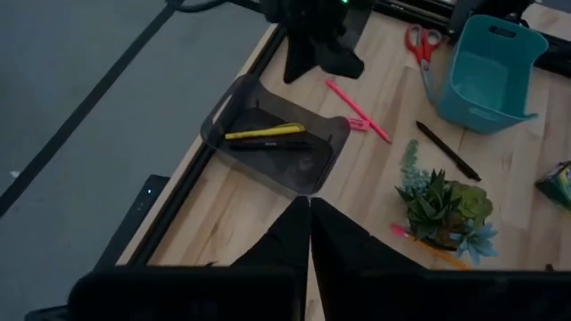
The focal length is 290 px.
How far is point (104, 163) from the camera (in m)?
1.342
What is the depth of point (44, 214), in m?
1.243
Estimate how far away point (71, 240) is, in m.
1.208
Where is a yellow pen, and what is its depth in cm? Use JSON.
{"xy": [288, 128], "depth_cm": 49.8}
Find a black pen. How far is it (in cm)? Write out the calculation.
Location: (465, 168)
Endpoints: (418, 121), (478, 181)
Size in pixels = √((478 - 418)² + (181 - 121)²) = 85 px
Real size ≈ 14.2 cm
Depth = focal length × real size / size in pixels = 290 × 14.2 / 85 = 48.4 cm
